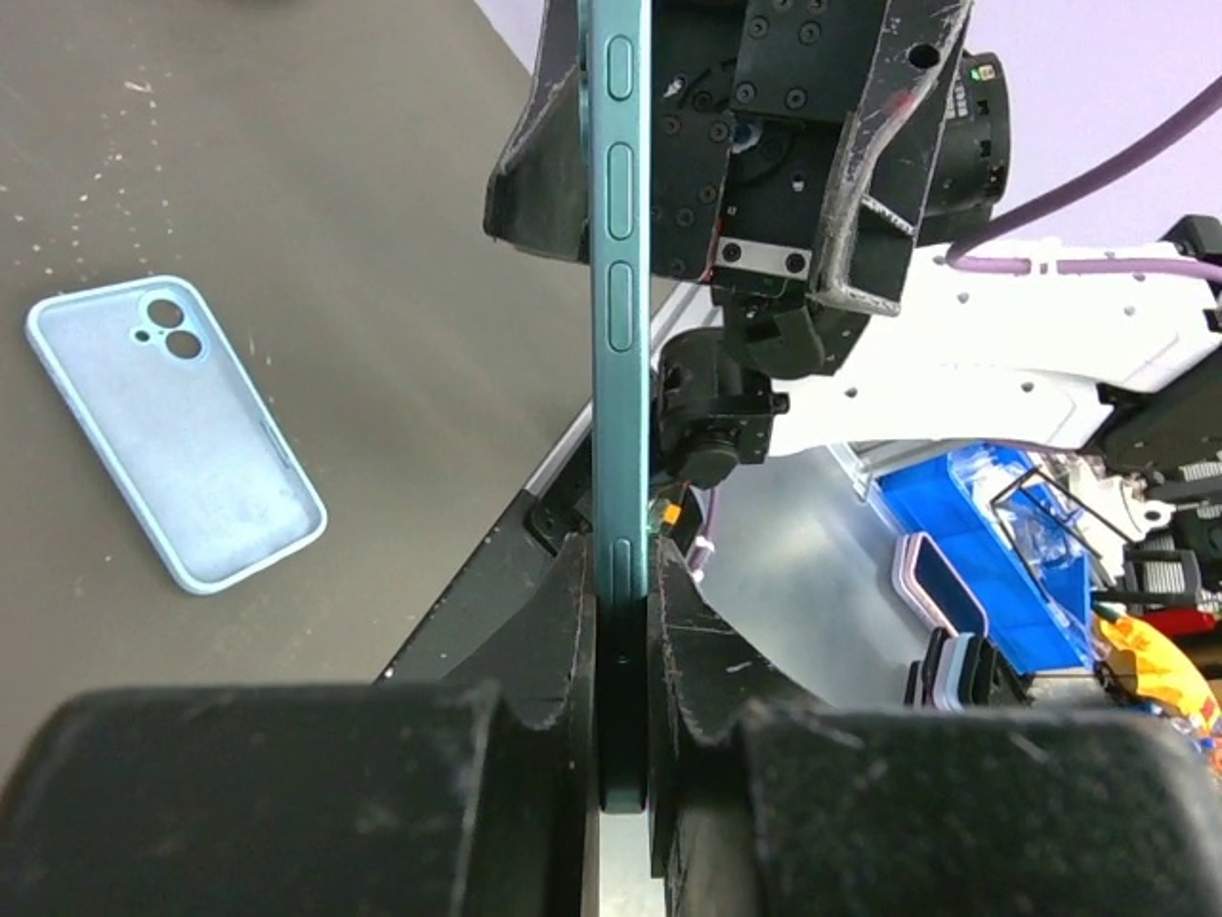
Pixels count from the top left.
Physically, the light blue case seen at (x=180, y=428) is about 6 inches in length.
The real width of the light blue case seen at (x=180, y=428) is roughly 3 inches.
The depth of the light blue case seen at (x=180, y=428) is 14 inches.
